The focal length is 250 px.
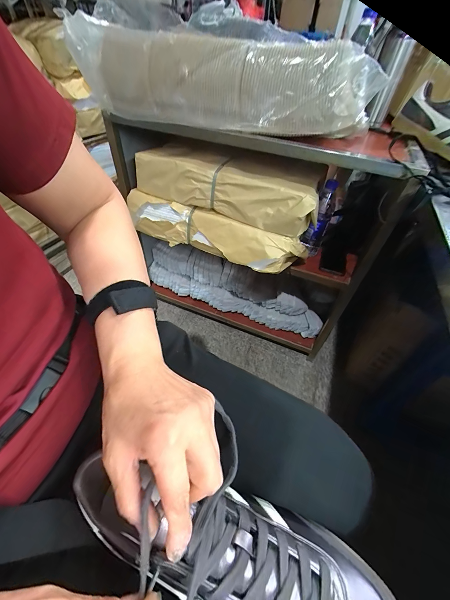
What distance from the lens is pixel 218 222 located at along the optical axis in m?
0.722

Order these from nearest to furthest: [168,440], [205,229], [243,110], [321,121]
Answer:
1. [168,440]
2. [321,121]
3. [243,110]
4. [205,229]

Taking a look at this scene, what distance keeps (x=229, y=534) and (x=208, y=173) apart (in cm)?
69.8

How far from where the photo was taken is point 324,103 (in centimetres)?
52.3

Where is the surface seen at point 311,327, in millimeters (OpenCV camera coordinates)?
(337, 107, 986)

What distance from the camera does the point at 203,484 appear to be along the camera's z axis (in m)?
0.165

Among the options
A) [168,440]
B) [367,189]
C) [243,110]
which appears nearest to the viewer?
[168,440]

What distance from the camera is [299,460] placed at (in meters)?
0.236

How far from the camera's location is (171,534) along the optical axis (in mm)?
155

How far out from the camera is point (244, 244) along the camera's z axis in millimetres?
707

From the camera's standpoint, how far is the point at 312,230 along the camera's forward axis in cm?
74.3

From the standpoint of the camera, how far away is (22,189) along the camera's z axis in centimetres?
19.5

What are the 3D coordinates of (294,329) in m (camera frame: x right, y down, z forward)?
(0.278, 0.118, 1.008)

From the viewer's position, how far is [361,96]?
491mm

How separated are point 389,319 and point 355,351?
0.726 feet

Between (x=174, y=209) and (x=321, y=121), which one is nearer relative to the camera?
(x=321, y=121)

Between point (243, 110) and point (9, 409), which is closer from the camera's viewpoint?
point (9, 409)

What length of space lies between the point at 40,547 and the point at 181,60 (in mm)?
797

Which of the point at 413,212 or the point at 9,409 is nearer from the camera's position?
the point at 9,409

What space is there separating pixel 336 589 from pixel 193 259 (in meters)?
0.989

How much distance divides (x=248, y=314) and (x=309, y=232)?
43.3cm

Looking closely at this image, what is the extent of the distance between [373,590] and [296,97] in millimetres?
733

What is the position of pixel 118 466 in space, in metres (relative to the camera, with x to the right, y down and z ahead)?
(-0.071, 0.111, 0.168)
